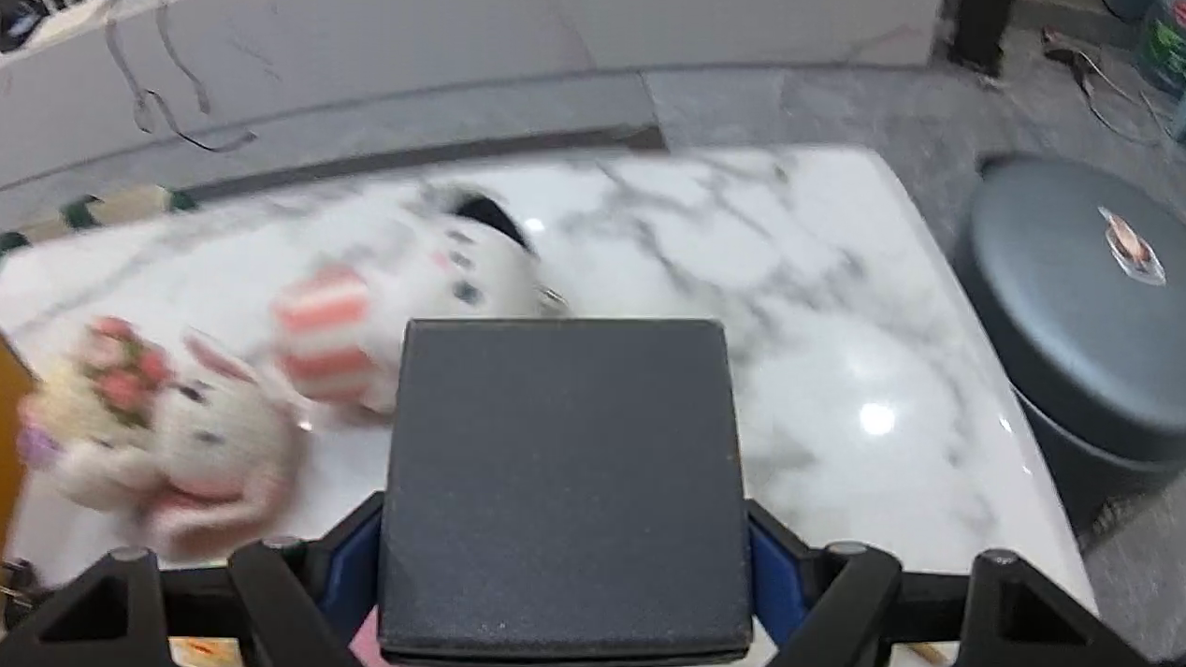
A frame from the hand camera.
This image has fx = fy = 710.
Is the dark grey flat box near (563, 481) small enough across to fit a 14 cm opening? Yes
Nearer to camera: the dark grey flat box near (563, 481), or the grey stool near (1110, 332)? The dark grey flat box
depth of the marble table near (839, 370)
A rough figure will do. 29 cm
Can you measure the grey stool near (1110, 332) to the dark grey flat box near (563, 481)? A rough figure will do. 35 cm
